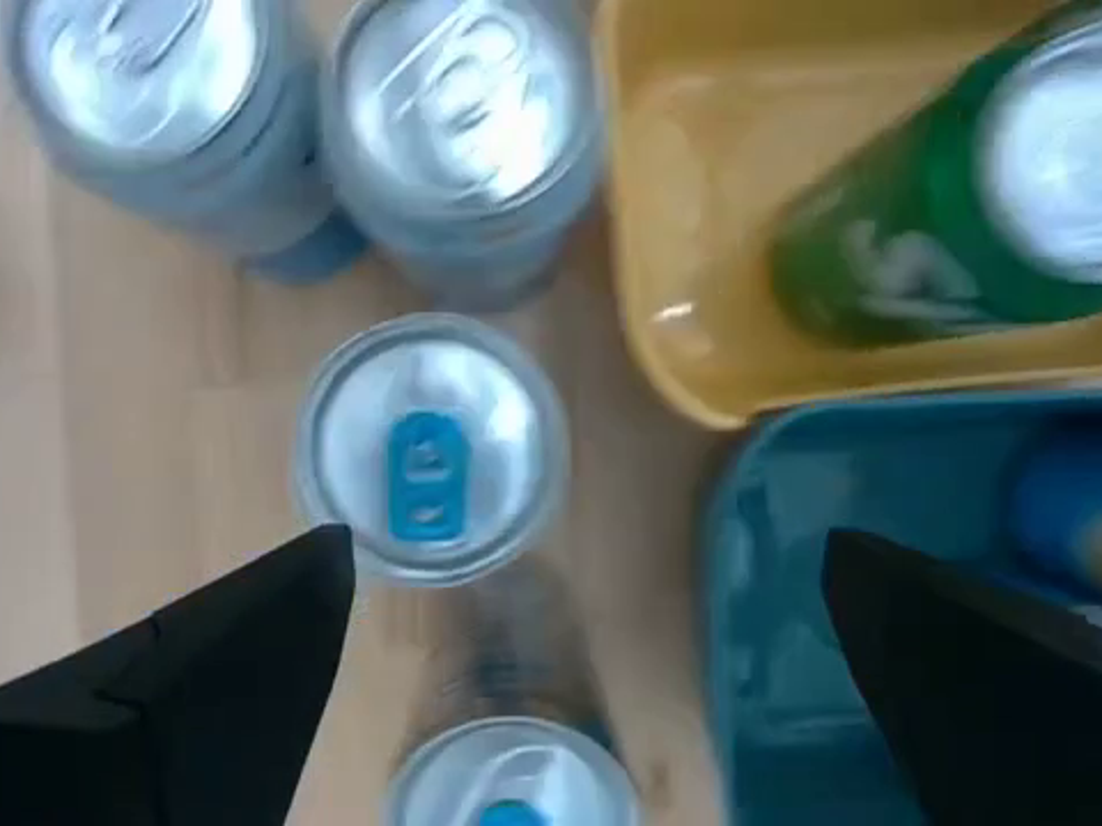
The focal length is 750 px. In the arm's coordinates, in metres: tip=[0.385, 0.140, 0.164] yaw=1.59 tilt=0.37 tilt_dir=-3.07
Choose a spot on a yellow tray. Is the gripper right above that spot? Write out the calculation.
Yellow tray: pixel (758, 83)
Going straight down, the gripper lands at: (555, 475)
Gap right in the image ≈ 0.072 m
Gap up in the image ≈ 0.140 m
Image right, in the arm's axes = (cos(yaw), sin(yaw)) = (cos(1.59), sin(1.59)) = (-0.019, 1.000)
Image up, in the arm's axes = (-sin(yaw), cos(yaw)) = (-1.000, -0.019)
Move = gap right * image right + gap up * image up = 0.072 * (-0.019, 1.000) + 0.140 * (-1.000, -0.019) = (-0.141, 0.069) m
New position = tip + move = (0.385, 0.140) + (-0.141, 0.069) = (0.244, 0.209) m
Length of the move = sqrt((-0.141)^2 + 0.069^2) = 0.157 m
Lined up (within 0.02 m)? 0.157 >= 0.02, so no
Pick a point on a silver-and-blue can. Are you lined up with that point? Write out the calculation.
Silver-and-blue can: pixel (166, 83)
Going straight down, the gripper lands at: (555, 475)
Gap right in the image ≈ -0.078 m
Gap up in the image ≈ 0.084 m
Image right, in the arm's axes = (cos(yaw), sin(yaw)) = (cos(1.59), sin(1.59)) = (-0.019, 1.000)
Image up, in the arm's axes = (-sin(yaw), cos(yaw)) = (-1.000, -0.019)
Move = gap right * image right + gap up * image up = -0.078 * (-0.019, 1.000) + 0.084 * (-1.000, -0.019) = (-0.083, -0.080) m
New position = tip + move = (0.385, 0.140) + (-0.083, -0.080) = (0.302, 0.060) m
Length of the move = sqrt((-0.083)^2 + (-0.080)^2) = 0.115 m
Lined up (within 0.02 m)? 0.115 >= 0.02, so no
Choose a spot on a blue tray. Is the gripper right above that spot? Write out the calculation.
Blue tray: pixel (887, 466)
Going straight down, the gripper lands at: (555, 475)
Gap right in the image ≈ 0.120 m
Gap up in the image ≈ 0.004 m
Image right, in the arm's axes = (cos(yaw), sin(yaw)) = (cos(1.59), sin(1.59)) = (-0.019, 1.000)
Image up, in the arm's axes = (-sin(yaw), cos(yaw)) = (-1.000, -0.019)
Move = gap right * image right + gap up * image up = 0.120 * (-0.019, 1.000) + 0.004 * (-1.000, -0.019) = (-0.006, 0.120) m
New position = tip + move = (0.385, 0.140) + (-0.006, 0.120) = (0.379, 0.260) m
Length of the move = sqrt((-0.006)^2 + 0.120^2) = 0.120 m
Lined up (within 0.02 m)? 0.120 >= 0.02, so no
